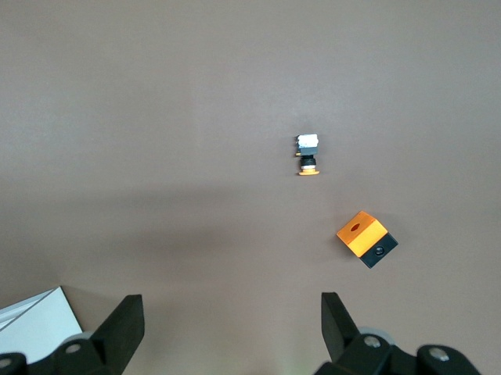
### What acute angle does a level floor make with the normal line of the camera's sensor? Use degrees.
81 degrees

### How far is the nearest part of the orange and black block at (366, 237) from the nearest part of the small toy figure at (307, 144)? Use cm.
11.6 cm

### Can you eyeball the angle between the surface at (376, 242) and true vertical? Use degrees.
87 degrees

